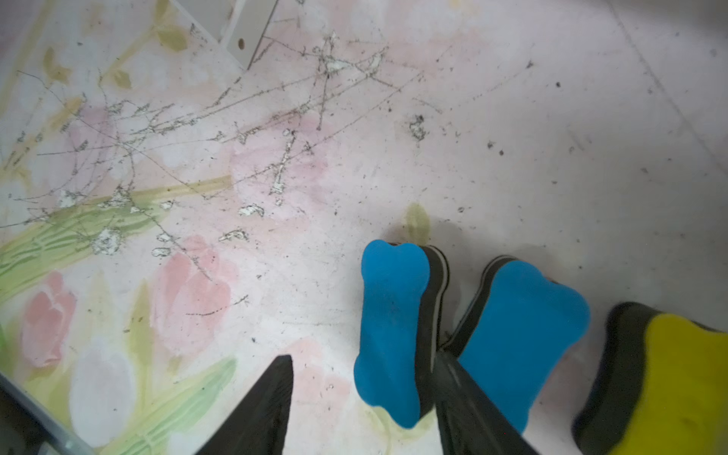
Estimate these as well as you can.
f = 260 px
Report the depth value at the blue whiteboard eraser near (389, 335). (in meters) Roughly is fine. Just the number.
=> 0.11
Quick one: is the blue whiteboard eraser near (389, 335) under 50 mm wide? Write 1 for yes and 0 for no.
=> 1
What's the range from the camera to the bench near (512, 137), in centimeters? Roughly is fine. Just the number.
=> 13
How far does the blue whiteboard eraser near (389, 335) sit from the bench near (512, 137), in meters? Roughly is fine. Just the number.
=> 0.11
